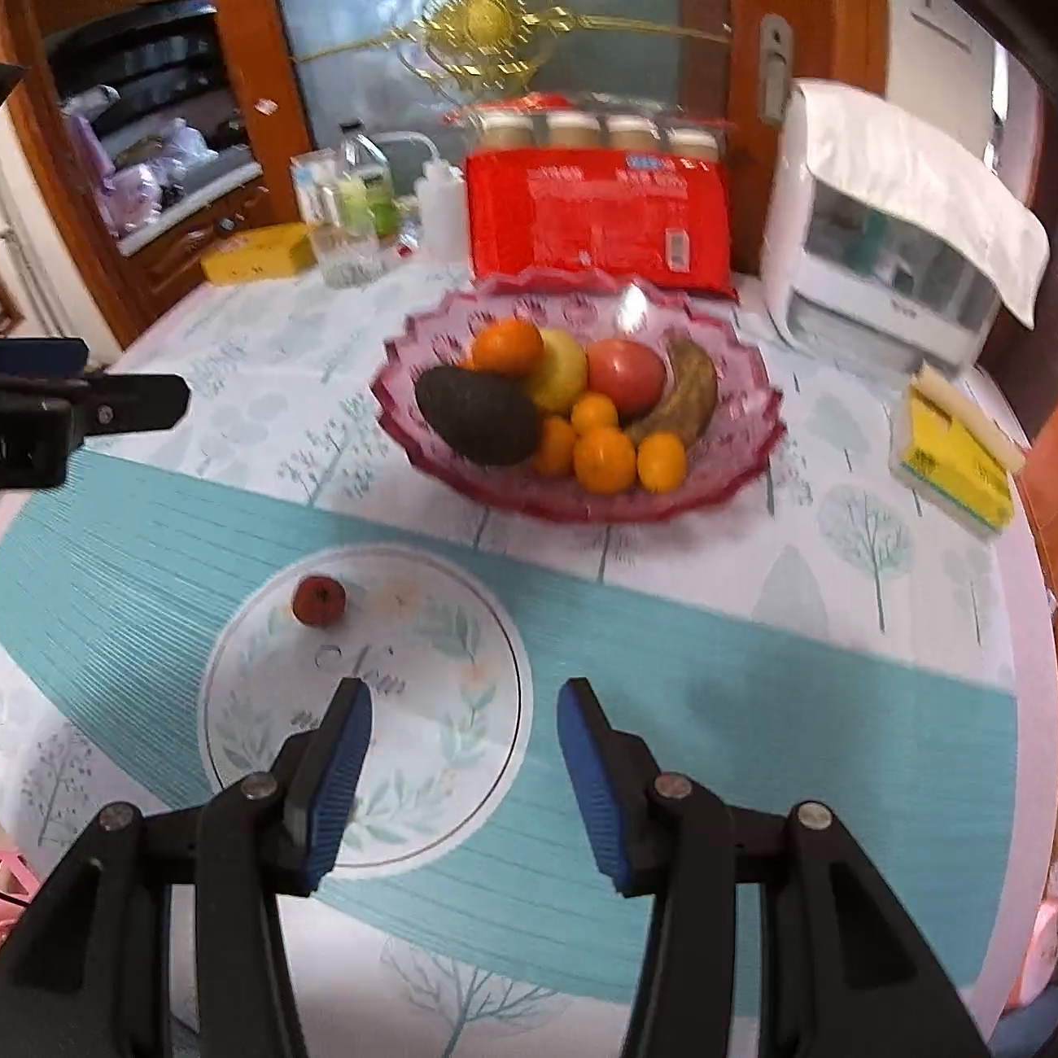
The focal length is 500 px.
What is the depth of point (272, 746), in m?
0.256
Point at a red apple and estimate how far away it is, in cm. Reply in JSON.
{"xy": [626, 373], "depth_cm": 30.6}
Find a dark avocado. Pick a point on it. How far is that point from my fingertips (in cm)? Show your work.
Where the fingertips would meet: at (467, 697), depth ≈ 12.9 cm
Dark avocado: at (482, 417), depth ≈ 27.4 cm
Forward = object depth − fingertip depth = 27.4 − 12.9 = 14.5 cm
Right of the fingertips ≈ 1.0 cm
Down from the fingertips ≈ -11.8 cm
Distance = √(forward² + right² + down²) = √(14.5² + 1.0² + (-11.8)²) = 18.7 cm
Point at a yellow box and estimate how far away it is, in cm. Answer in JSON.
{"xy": [273, 251], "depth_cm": 54.9}
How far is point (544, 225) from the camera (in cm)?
41.0
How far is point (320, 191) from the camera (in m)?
0.546
